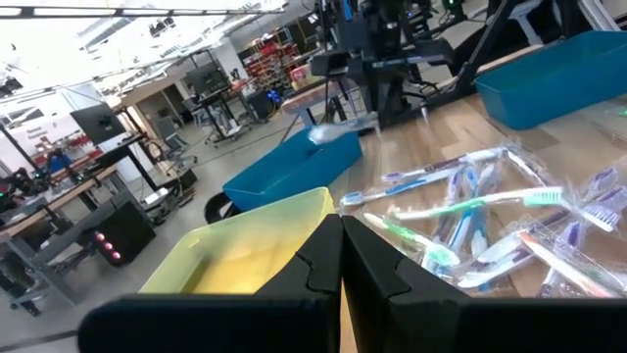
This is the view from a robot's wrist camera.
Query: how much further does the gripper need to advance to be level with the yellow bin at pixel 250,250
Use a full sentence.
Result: The yellow bin at pixel 250,250 lies ahead of the gripper tips, along the gripper axis, by 13.7 inches.
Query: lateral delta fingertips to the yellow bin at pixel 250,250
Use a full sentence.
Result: Laterally, the yellow bin at pixel 250,250 lies away from the gripper tips by 4.6 inches to the left.
